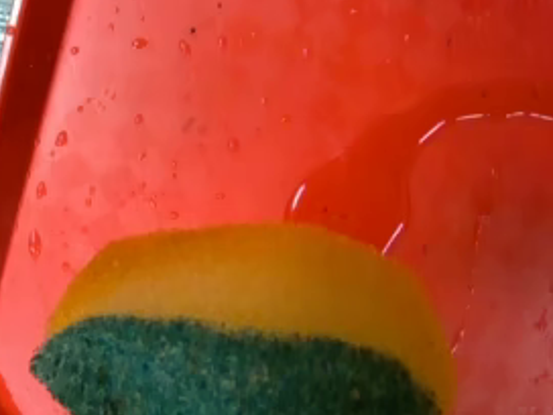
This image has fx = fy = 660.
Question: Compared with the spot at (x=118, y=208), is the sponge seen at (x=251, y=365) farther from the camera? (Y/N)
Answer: N

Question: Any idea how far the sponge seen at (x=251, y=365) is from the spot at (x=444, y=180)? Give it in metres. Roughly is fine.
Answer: 0.18 metres

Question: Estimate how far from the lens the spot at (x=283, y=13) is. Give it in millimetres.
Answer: 228 millimetres

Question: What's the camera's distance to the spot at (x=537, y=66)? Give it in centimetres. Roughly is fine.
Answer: 23 centimetres

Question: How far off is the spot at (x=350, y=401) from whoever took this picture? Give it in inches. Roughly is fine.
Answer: 3 inches

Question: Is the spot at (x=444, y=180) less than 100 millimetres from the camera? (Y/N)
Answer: N

